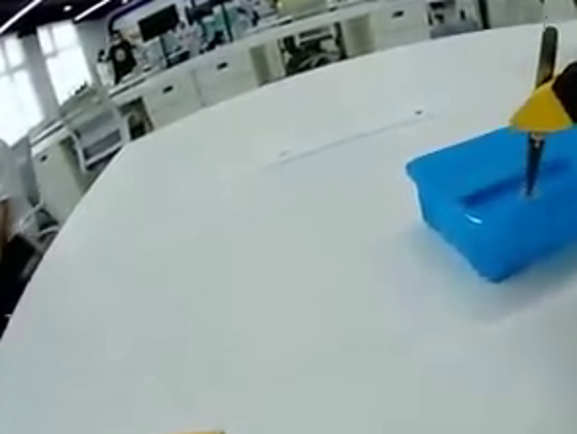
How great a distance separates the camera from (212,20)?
4.973 metres

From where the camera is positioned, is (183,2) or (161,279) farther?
(183,2)

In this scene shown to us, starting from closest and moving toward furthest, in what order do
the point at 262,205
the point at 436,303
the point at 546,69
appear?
the point at 546,69 < the point at 436,303 < the point at 262,205

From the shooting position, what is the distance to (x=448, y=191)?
0.330m

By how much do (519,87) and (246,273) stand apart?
1.615ft

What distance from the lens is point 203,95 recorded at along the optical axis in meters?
2.608

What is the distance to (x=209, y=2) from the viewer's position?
194.58 inches

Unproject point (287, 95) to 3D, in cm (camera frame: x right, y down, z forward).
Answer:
(-1.4, -26.3, 88.9)

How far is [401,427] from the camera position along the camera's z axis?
0.650 feet

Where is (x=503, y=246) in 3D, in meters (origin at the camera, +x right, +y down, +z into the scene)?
(0.133, 0.018, 0.233)

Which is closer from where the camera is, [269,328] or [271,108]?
[269,328]

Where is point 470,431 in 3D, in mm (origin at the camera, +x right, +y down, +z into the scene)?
(86, 112, 178)

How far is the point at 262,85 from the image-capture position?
8.994 ft

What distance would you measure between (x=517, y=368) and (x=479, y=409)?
1.35 inches

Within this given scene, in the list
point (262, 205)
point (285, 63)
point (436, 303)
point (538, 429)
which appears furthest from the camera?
point (285, 63)

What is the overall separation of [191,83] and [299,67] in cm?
250.7

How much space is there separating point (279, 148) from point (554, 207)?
0.437m

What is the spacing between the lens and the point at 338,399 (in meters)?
0.229

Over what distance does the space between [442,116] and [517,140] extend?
0.209 m

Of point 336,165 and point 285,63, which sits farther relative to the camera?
point 285,63

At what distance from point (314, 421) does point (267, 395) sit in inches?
1.62

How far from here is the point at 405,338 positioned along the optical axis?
24.7 cm

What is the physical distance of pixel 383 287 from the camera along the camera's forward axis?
0.963ft
